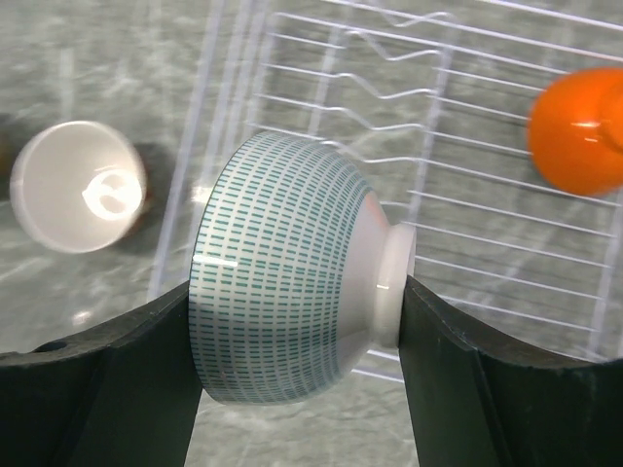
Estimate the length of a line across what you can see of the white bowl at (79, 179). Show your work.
Actual span ≈ 11.5 cm
Opposite edges: (77, 122), (77, 252)
Apparent span = 252 - 122 = 130 px
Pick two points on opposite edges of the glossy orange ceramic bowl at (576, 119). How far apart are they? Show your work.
Actual span ≈ 10.6 cm
Opposite edges: (575, 73), (575, 193)
Apparent span = 193 - 73 = 120 px
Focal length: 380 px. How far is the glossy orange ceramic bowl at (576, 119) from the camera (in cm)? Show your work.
Distance = focal length · actual span / apparent span = 380 · 10.6 / 120 = 33.6 cm
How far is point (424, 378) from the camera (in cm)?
10.5
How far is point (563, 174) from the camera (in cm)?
34.1
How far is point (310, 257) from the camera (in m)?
0.11
